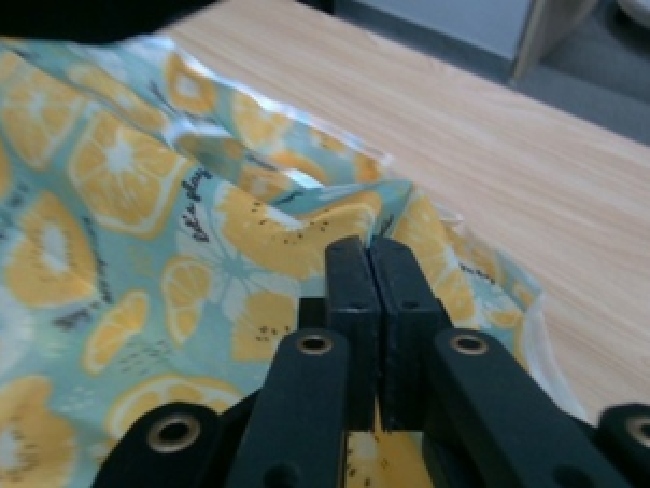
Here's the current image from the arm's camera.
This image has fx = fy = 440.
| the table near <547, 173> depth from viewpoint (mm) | 342 |
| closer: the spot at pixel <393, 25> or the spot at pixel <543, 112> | spot at pixel <543, 112> |
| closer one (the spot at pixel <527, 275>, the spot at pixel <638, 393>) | spot at pixel <638, 393> |
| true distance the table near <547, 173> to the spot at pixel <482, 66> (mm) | 1195 |
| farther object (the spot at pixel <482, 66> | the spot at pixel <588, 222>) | spot at pixel <482, 66> |
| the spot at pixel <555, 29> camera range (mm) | 1396 |
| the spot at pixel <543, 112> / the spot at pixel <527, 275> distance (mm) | 179 |
